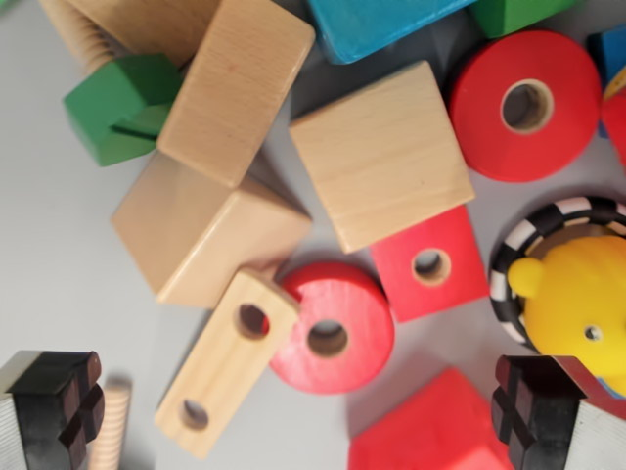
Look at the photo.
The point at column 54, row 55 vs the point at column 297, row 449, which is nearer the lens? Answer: The point at column 54, row 55.
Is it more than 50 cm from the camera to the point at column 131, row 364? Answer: No.
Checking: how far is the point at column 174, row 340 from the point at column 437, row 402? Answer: 10.1 cm.
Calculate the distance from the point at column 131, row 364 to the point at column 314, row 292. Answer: 8.2 cm.
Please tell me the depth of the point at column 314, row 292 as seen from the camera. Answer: 16.9 cm.
